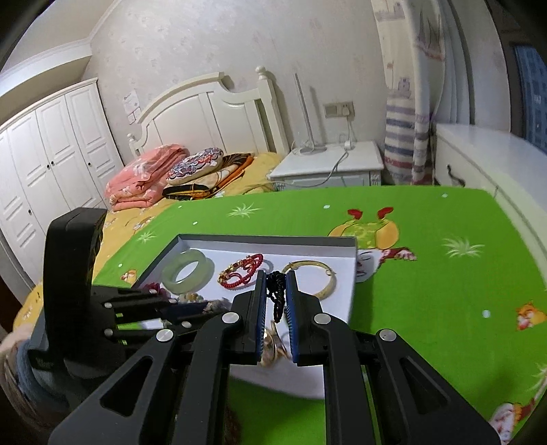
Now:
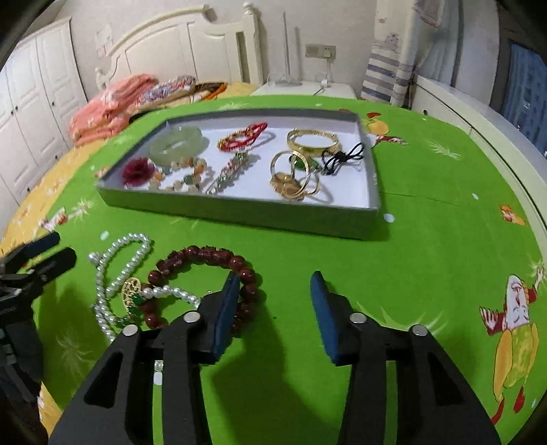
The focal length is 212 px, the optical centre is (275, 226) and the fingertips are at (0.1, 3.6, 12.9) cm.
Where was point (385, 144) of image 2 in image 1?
[388, 266]
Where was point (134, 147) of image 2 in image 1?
[152, 262]
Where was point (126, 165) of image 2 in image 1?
[145, 282]
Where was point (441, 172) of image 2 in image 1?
[449, 291]
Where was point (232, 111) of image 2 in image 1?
[234, 236]
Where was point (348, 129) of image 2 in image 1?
[348, 254]
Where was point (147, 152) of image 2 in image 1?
[160, 275]
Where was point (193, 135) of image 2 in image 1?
[199, 260]
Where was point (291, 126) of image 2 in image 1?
[290, 254]
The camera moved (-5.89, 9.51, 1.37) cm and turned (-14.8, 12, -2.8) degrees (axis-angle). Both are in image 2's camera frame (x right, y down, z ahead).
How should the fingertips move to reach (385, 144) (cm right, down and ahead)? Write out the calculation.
Same point in image 1: (388, 266)
Lens distortion: too large to triangulate
Depth by eye ≈ 22.9 cm
Right of the camera ≈ 14.0 cm
Down from the camera ≈ -10.4 cm
From the fingertips = (right, down, depth) - fingertips = (14.0, -10.4, 22.9) - (0.1, 3.6, 12.9) = (13.9, -14.0, 10.0) cm
Is that point where the fingertips would close? no
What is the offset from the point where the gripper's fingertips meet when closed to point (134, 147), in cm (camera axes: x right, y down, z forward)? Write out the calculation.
Same point in image 1: (152, 262)
Lens distortion: too large to triangulate
Depth by eye ≈ 23.2 cm
Right of the camera ≈ -19.7 cm
Down from the camera ≈ -11.0 cm
From the fingertips = (right, down, depth) - fingertips = (-19.7, -11.0, 23.2) - (0.1, 3.6, 12.9) = (-19.8, -14.6, 10.3) cm
Is that point where the fingertips would close? no
